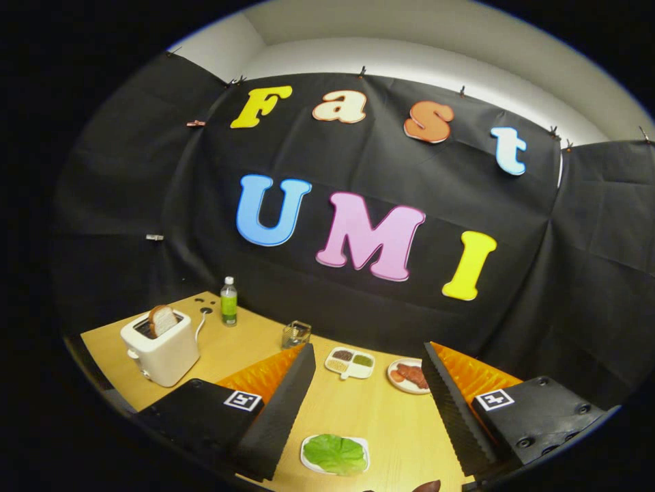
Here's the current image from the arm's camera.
Query: I'm trying to figure out if pixel (x=452, y=300) or pixel (x=320, y=144) is closer to the camera. Which?
Result: pixel (x=452, y=300)
Query: is pixel (x=348, y=256) more distant from the lens than pixel (x=221, y=368)
Write 1 for yes and 0 for no.
Result: 1
Query: What's the camera depth reading for pixel (x=479, y=188) in meters? Number only.
Result: 0.675
Query: Pixel (x=452, y=300) and pixel (x=221, y=368): distance in meters? Number only.
Result: 0.820
Query: How long would a straight line from pixel (x=320, y=144) to pixel (x=516, y=147) be in meters? Number only.
Result: 0.847
Query: Judging from the image, how far is pixel (x=282, y=280) from pixel (x=479, y=188) in meters? Number only.
Result: 0.871
Query: What's the depth of pixel (x=516, y=147) in this frame in meters? Number only.
Result: 0.608
Query: Pixel (x=282, y=280): more than 0.6 metres from the lens or not? Write 1 for yes and 0 for no.
Result: 1
